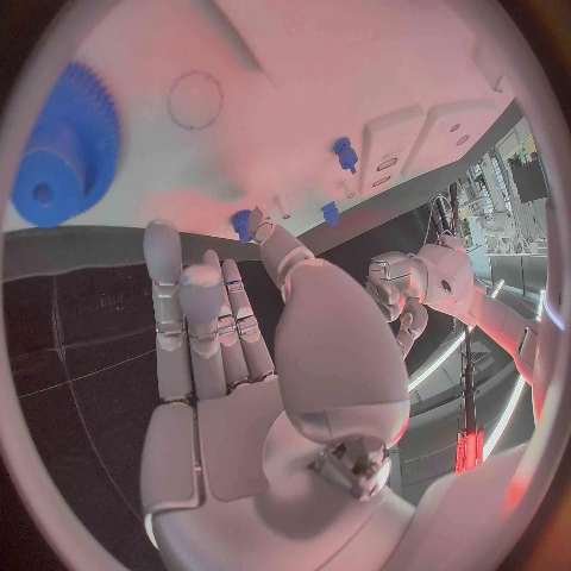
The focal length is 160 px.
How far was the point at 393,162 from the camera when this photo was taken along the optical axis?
12.6 centimetres

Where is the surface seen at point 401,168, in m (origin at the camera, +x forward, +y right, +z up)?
(0.142, 0.147, 0.113)

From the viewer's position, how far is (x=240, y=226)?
14.4cm

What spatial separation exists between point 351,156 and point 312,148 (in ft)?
0.10

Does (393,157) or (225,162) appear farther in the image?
(393,157)

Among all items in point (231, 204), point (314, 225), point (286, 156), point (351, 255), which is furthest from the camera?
point (351, 255)

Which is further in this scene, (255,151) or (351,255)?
(351,255)

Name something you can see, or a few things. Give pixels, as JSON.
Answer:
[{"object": "blue gear", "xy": [66, 149]}]

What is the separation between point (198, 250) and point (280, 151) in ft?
0.46

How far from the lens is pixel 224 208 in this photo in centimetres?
12.8

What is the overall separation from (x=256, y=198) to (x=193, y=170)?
0.212ft

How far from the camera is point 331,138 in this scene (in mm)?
94

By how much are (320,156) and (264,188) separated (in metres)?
0.05

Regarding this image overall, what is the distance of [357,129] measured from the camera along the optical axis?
8.9cm

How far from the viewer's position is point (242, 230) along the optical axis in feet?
0.47

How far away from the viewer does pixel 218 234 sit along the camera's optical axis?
0.555ft

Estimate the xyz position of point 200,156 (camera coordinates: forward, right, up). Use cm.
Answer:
(7.1, -4.4, 5.6)

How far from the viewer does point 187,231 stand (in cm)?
13.4
